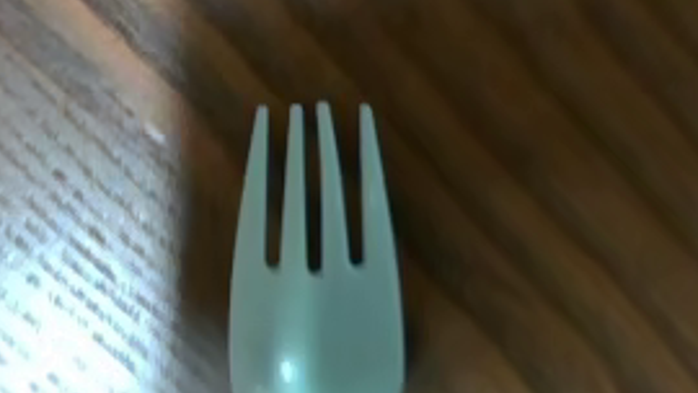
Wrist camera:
point (202,1) z-depth = 0.125 metres
camera-to-point (99,383) distance = 0.136 metres
measured depth of point (645,1) = 0.125 metres
point (433,373) distance from viewpoint = 0.136 metres
camera-to-point (466,179) distance = 0.130 metres
